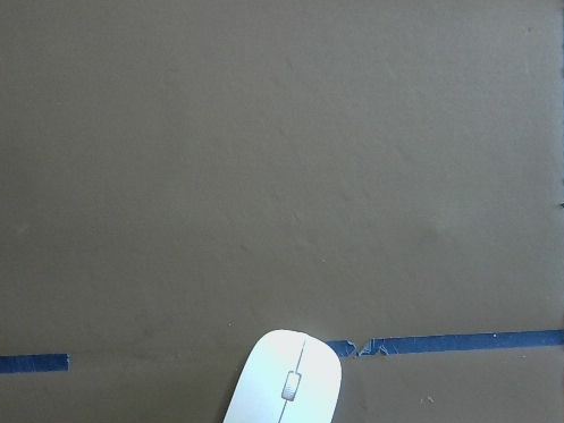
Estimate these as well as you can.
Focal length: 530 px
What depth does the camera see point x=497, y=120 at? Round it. 32 cm.
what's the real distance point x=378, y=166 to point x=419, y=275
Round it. 7 cm.
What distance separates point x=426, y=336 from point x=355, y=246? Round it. 7 cm.
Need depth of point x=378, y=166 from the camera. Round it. 32 cm.
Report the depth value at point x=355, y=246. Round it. 32 cm.
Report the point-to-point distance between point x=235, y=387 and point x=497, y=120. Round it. 23 cm.
